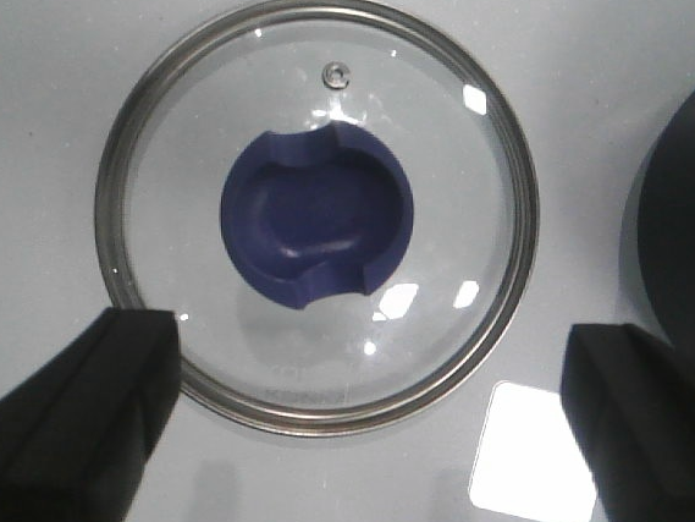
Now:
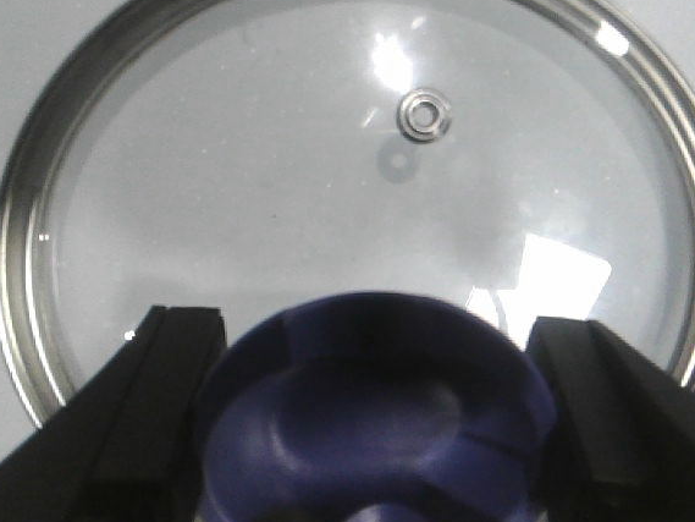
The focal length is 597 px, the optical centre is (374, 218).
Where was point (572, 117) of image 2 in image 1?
[425, 90]
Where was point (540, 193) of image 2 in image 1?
[415, 136]
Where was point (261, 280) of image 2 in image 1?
hidden
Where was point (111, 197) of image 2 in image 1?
[163, 159]
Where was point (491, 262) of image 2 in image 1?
hidden
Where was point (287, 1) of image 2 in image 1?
[262, 41]
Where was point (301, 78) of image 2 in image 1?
[272, 81]
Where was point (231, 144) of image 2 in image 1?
[234, 121]
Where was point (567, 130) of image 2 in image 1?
[423, 97]
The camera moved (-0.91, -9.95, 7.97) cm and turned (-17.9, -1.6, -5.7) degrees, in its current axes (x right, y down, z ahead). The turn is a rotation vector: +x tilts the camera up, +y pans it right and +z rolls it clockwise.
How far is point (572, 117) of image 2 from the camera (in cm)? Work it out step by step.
Same point in image 1: (425, 90)
Lens distortion: small
With the camera's turn undone = (425, 90) rotated by (17.9, 1.6, 5.7) degrees = (474, -119)
Disparity in y = -119 - 117 = -236 px
Pixels from centre = -119 - 218 = -337 px
Depth = (focal length * move down - pixels from centre * move ahead) / disparity = (597 * (-9.95) - (-337) * 7.97) / (-236) = (-5940.15 - (-2685.89)) / (-236) = -3254.26 / (-236) = 13.8 cm
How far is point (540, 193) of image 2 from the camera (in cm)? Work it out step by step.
Same point in image 1: (415, 136)
Lens distortion: small
With the camera's turn undone = (415, 136) rotated by (17.9, 1.6, 5.7) degrees = (455, -64)
Disparity in y = -64 - 193 = -257 px
Pixels from centre = -64 - 218 = -282 px
Depth = (focal length * move down - pixels from centre * move ahead) / disparity = (597 * (-9.95) - (-282) * 7.97) / (-257) = (-5940.15 - (-2247.54)) / (-257) = -3692.61 / (-257) = 14.4 cm
